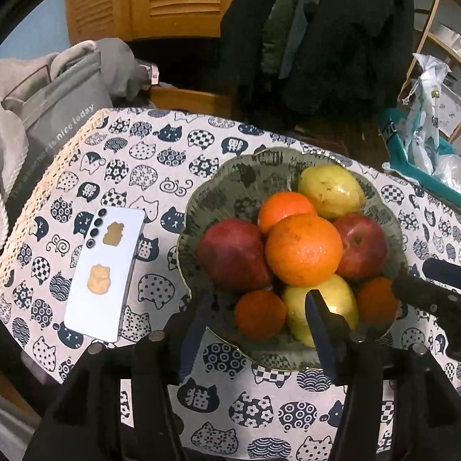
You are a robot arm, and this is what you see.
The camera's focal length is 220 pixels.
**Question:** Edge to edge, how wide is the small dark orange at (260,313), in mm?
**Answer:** Roughly 45 millimeters.

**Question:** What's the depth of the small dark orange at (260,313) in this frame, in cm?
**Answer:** Roughly 17.1 centimeters.

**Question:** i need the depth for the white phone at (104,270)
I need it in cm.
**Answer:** Roughly 19.9 centimeters.

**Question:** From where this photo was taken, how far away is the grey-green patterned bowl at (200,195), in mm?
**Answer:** Roughly 229 millimeters.

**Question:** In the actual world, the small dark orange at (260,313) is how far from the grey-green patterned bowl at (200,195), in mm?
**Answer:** Roughly 137 millimeters.

